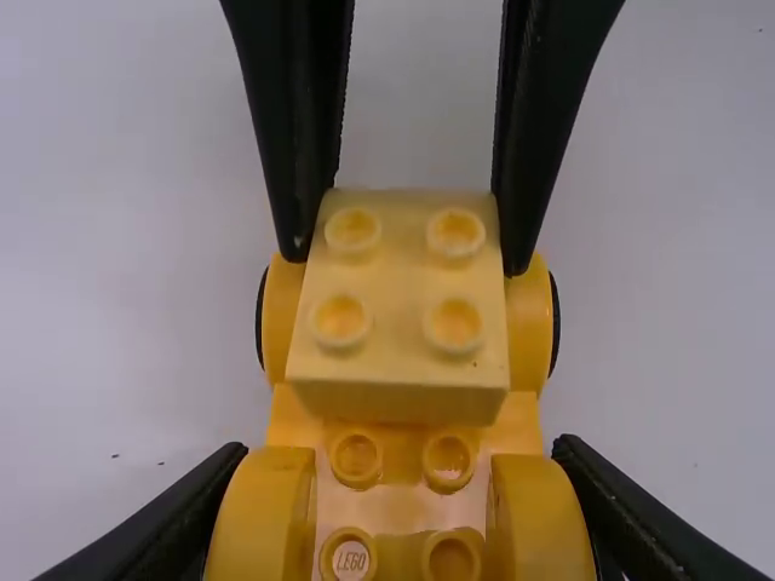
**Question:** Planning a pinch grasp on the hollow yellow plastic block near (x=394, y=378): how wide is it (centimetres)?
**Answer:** 3.4

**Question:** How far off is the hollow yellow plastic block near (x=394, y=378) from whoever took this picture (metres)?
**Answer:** 0.072

